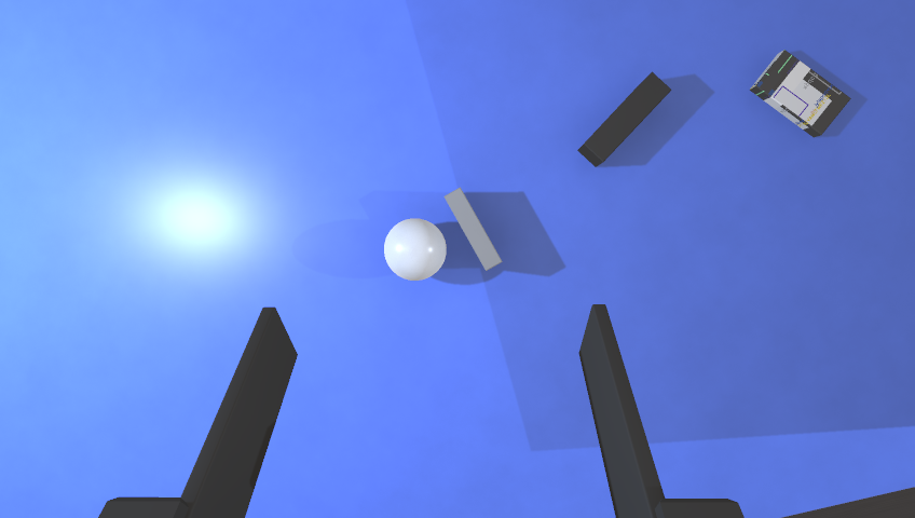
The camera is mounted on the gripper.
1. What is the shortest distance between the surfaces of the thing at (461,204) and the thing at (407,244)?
18 mm
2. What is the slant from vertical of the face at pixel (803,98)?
90°
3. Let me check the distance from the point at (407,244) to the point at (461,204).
58 mm
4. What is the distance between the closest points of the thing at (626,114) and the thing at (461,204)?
114 mm
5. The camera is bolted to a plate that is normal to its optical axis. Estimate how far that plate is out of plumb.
86°
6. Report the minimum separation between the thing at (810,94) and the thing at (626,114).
81 mm
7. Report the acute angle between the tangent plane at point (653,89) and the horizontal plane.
0°
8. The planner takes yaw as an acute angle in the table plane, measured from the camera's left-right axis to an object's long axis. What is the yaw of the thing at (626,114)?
47°
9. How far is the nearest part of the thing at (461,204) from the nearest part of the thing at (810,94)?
275 mm
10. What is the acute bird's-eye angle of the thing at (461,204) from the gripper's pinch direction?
61°
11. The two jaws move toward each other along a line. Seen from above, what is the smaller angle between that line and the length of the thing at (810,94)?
38°
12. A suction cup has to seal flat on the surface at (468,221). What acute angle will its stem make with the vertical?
0°
